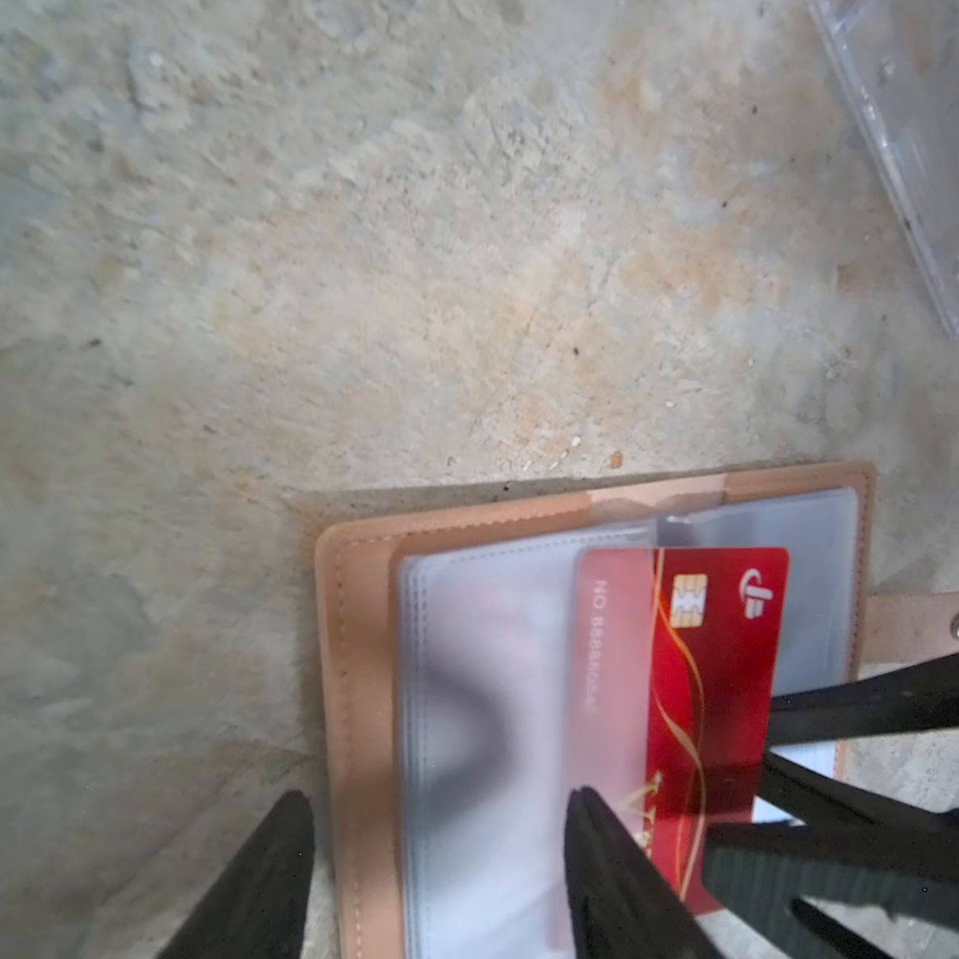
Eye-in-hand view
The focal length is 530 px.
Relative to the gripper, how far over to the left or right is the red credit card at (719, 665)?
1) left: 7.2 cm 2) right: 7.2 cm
2
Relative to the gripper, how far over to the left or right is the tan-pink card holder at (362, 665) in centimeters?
Left: 1.3 cm.
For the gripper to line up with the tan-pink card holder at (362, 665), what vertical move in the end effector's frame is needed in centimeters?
Up: 1.7 cm.
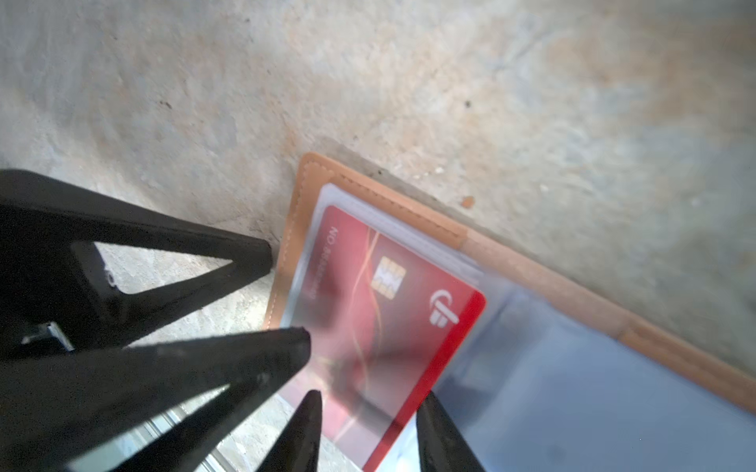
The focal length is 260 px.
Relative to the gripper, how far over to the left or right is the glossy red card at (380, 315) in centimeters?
Right: 0.6 cm.
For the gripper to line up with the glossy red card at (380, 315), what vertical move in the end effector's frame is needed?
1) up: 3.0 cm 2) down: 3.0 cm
1
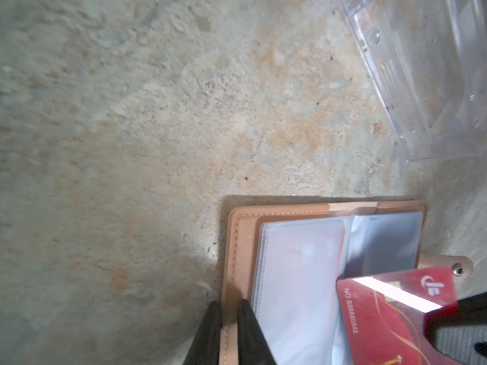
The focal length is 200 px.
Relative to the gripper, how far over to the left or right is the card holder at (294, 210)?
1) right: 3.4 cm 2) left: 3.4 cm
1
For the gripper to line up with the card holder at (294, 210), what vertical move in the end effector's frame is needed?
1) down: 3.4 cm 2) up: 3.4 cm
2
